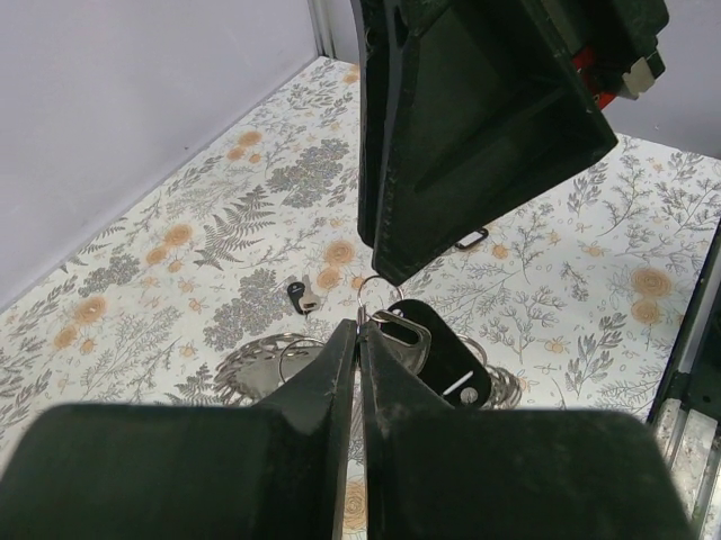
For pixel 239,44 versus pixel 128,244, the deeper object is pixel 239,44.
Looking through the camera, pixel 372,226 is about 17 centimeters away.
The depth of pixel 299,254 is 56 centimeters.
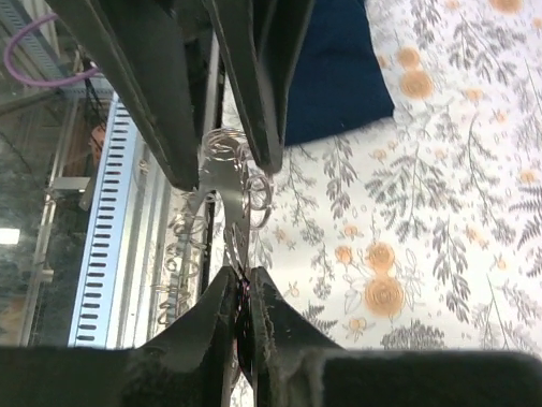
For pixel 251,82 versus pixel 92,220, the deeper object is pixel 92,220.
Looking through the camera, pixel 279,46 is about 14 centimeters away.
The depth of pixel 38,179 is 48 centimeters.
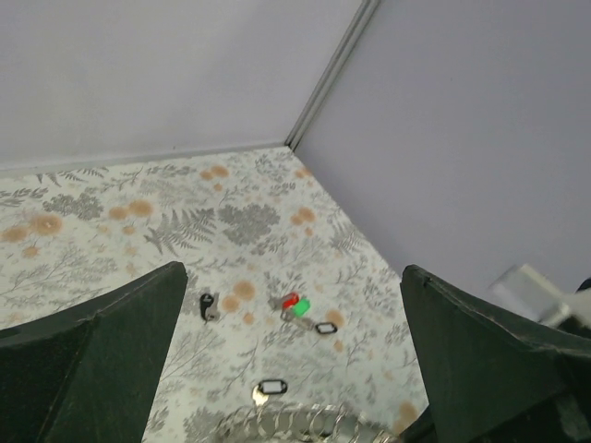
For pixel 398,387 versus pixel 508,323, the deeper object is pixel 398,387.
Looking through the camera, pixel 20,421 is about 7 centimeters away.
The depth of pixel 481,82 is 69 centimeters.
